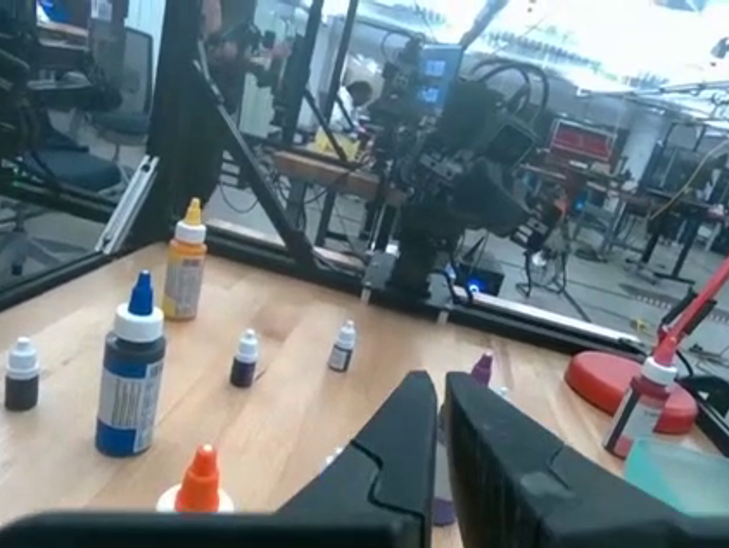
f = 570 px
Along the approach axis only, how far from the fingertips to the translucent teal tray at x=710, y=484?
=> Around 25.7 centimetres.
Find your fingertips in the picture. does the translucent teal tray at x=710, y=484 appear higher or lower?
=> Lower.
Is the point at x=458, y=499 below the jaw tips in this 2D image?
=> Yes.
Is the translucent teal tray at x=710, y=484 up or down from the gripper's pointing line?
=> Down.
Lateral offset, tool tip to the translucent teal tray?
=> Right: 24.7 centimetres.
